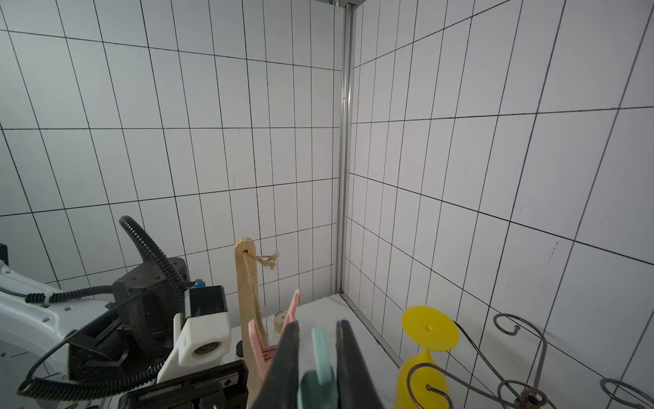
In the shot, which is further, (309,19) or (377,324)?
(377,324)

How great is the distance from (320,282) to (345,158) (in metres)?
0.48

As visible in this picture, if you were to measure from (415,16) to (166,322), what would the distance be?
2.267 feet

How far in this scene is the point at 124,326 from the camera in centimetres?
27.3

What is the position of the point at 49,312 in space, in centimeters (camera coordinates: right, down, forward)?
(-32.2, 12.1, 27.3)

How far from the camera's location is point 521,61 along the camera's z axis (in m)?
0.35

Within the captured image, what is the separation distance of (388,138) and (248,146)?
0.41 meters

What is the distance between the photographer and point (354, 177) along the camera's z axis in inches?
31.87

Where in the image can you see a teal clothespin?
(320, 350)

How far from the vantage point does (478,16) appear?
1.307 feet

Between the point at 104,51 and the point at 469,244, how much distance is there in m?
0.87

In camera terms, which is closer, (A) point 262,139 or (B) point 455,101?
(B) point 455,101

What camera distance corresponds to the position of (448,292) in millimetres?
510

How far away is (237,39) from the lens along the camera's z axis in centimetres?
60.9

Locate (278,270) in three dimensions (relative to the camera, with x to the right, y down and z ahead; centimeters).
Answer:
(-14.6, 22.4, 83.8)

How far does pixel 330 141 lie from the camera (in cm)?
80.5

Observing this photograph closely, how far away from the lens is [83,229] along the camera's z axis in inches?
22.17

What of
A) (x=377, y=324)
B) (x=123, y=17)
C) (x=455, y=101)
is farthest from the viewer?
(x=377, y=324)
